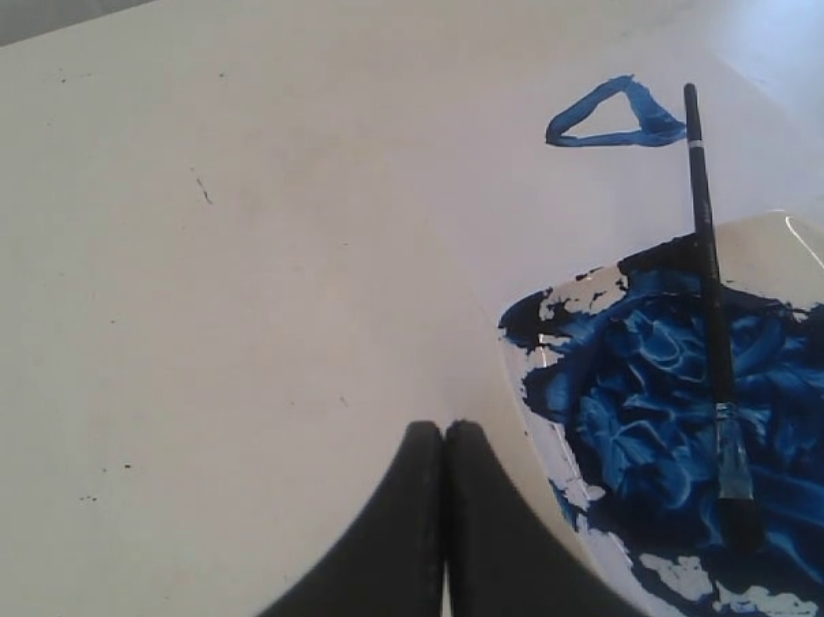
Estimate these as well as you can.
planar fingertip move to the brush - 15 cm right; 16 cm down
fingertips to the dark blue paint located at 628,394 - 29 cm
the white paper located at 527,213 left/right of gripper - Right
jaw tips to the brush forward along the tool axis - 17 cm
